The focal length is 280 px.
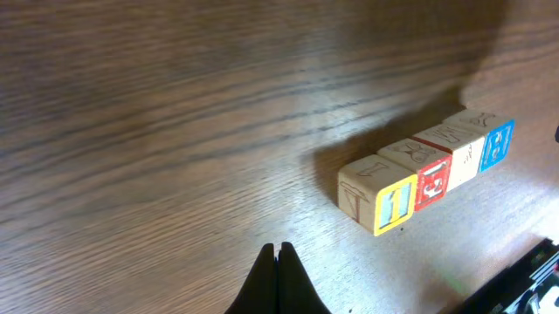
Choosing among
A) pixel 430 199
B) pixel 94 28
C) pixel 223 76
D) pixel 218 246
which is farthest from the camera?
pixel 430 199

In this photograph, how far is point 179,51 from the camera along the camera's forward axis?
104 millimetres

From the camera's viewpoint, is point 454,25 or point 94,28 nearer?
point 94,28

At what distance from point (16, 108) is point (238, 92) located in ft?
0.241

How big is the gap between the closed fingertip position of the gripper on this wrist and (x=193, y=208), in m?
0.052

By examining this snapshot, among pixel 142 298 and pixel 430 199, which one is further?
pixel 430 199

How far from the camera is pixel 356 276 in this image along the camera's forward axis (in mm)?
216

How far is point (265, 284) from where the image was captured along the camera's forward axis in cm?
6.8

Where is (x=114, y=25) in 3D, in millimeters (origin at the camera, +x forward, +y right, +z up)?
(92, -54, 43)

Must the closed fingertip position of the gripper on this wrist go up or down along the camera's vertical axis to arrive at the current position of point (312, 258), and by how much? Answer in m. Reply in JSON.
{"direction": "down", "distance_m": 0.031}

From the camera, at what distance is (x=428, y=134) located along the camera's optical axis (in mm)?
185

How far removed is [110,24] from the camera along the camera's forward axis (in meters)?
0.091

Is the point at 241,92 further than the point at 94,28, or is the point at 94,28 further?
the point at 241,92

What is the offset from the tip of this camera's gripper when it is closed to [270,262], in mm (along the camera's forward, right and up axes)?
(-17, -2, 5)

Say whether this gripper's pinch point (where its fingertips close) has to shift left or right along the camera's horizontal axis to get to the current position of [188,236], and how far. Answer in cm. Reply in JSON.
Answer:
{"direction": "left", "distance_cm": 4.2}

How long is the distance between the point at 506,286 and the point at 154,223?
485 millimetres

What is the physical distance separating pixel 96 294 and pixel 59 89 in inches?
3.43

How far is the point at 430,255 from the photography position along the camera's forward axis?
266 mm

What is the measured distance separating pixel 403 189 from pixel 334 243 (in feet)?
0.205

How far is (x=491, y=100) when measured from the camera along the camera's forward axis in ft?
0.721

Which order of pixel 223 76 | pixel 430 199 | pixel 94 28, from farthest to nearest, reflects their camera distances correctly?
1. pixel 430 199
2. pixel 223 76
3. pixel 94 28

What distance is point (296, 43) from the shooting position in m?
0.125

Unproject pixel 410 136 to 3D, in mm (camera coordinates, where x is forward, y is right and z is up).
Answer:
(186, 86, 14)

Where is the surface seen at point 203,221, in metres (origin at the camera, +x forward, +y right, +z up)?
(0.134, -0.036, -0.030)

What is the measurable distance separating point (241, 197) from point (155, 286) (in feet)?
0.191

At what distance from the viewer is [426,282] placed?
283 mm
